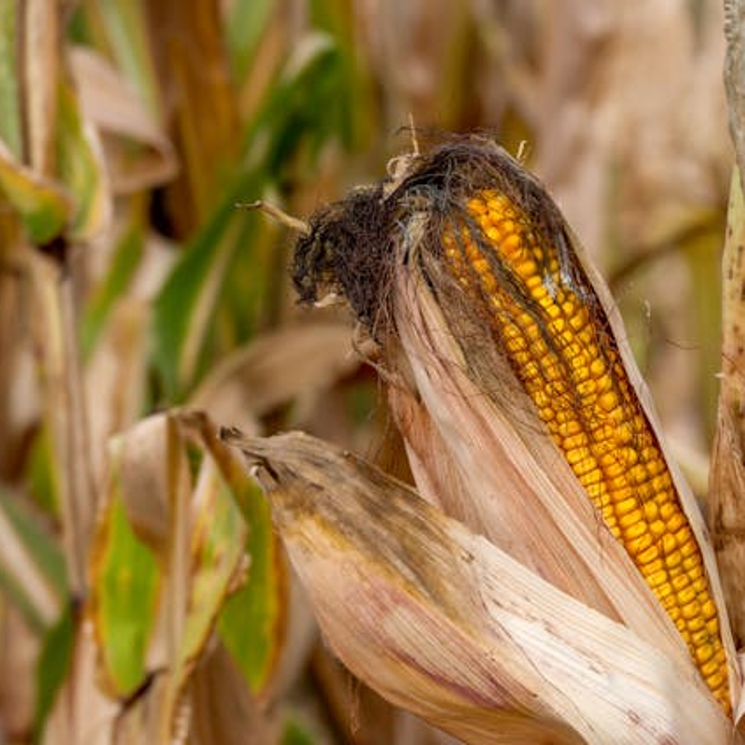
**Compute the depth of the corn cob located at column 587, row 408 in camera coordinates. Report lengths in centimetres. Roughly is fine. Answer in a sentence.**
Along the camera's viewing axis, the corn cob located at column 587, row 408 is 61 cm out.

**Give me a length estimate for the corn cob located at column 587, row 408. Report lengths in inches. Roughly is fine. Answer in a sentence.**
Lengthwise, the corn cob located at column 587, row 408 comes in at around 6 in.

